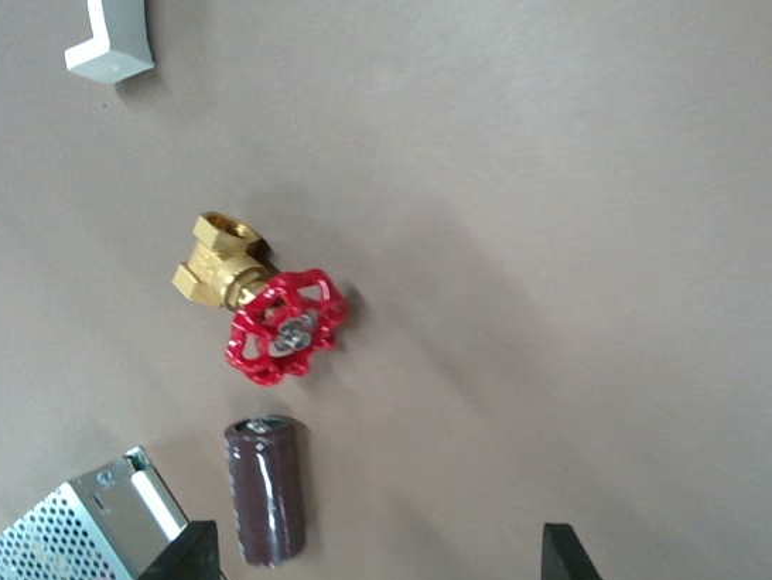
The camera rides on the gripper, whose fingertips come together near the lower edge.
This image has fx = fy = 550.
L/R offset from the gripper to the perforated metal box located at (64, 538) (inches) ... 6 left
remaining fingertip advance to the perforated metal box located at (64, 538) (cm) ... 10
